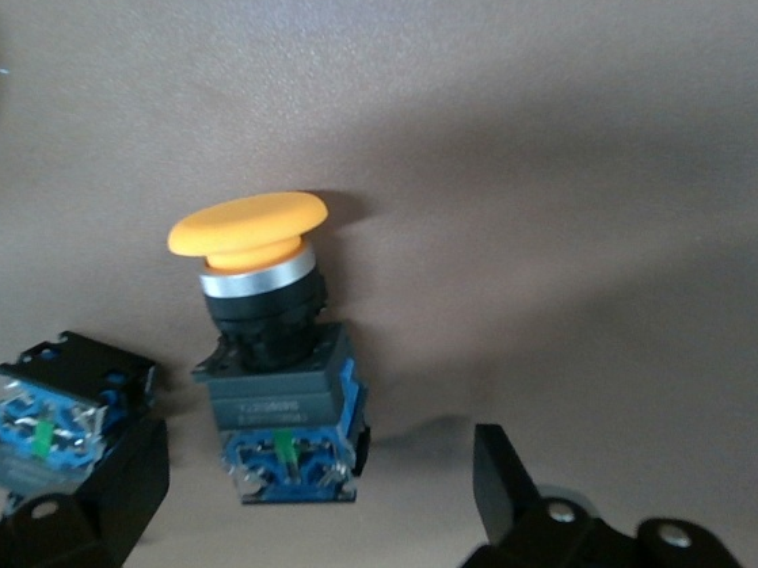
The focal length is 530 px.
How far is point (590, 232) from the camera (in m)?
0.136
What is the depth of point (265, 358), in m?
0.126
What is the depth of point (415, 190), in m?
0.140
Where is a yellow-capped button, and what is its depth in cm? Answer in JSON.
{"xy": [246, 235], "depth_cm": 11.3}
